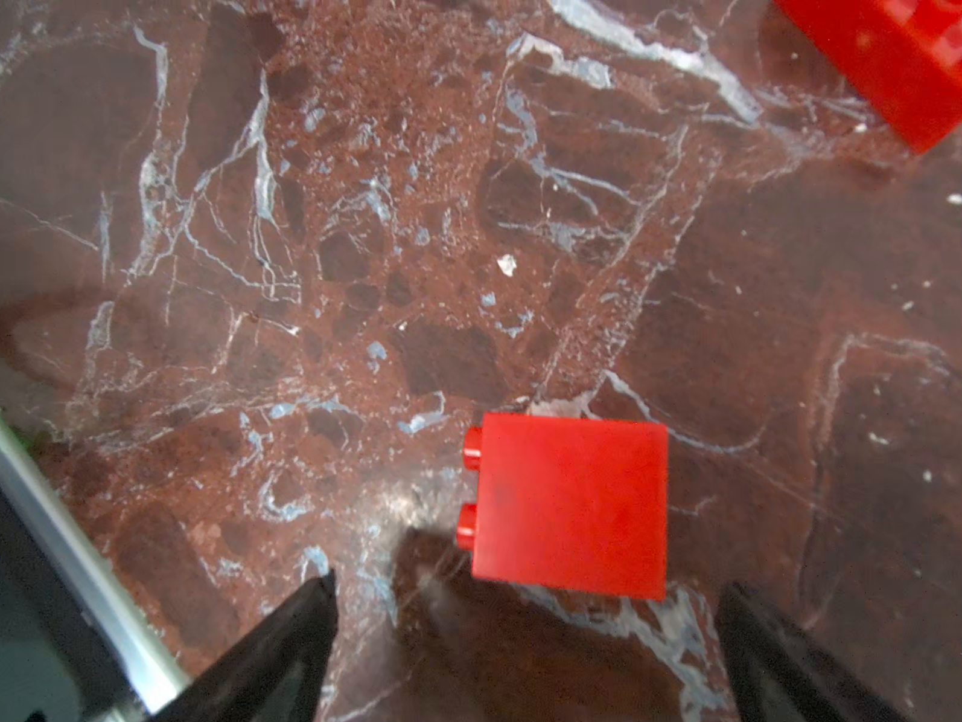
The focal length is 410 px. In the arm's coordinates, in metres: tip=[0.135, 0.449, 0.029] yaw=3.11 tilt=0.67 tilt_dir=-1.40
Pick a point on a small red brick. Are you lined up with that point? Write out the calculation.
Small red brick: at (568, 505)
Spot straight below the gripper: (526, 575)
Gap right in the picture ≈ 0.013 m
Gap up in the picture ≈ 0.020 m
Picture right, in the arm's axes = (cos(yaw), sin(yaw)) = (cos(3.11), sin(3.11)) = (-1.000, 0.032)
Picture up, in the arm's axes = (-sin(yaw), cos(yaw)) = (-0.032, -1.000)
Move = gap right · picture right + gap up · picture up = 0.013 · (-1.000, 0.032) + 0.020 · (-0.032, -1.000) = (-0.014, -0.020) m
Goal = tip + move = (0.135, 0.449) + (-0.014, -0.020) = (0.121, 0.429) m
Length of the move = √((-0.014)² + (-0.020)²) = 0.024 m
Lined up (within 0.02 m)? 0.024 ≥ 0.02, so no
